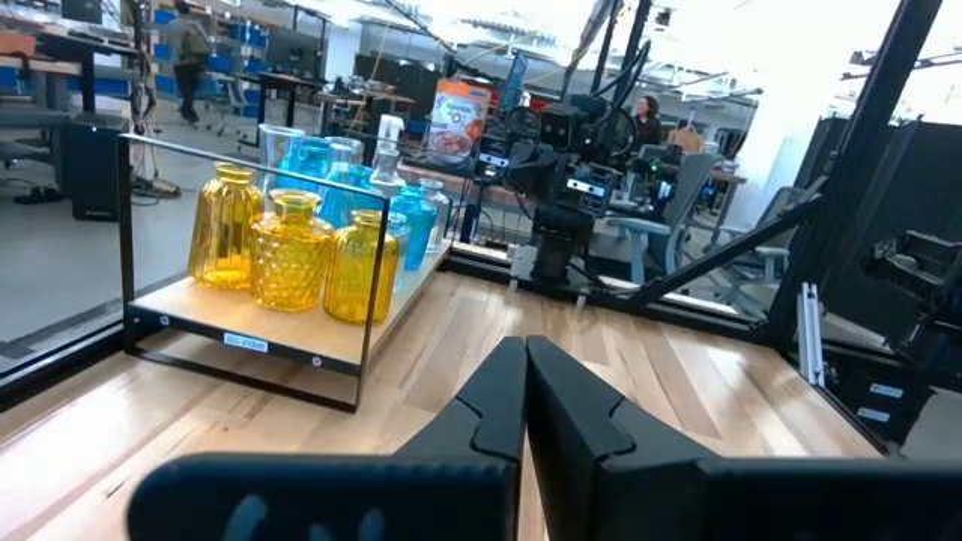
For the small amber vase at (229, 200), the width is 51 millimetres.
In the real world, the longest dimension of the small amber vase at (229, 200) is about 111 millimetres.
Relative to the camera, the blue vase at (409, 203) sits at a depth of 592 millimetres.
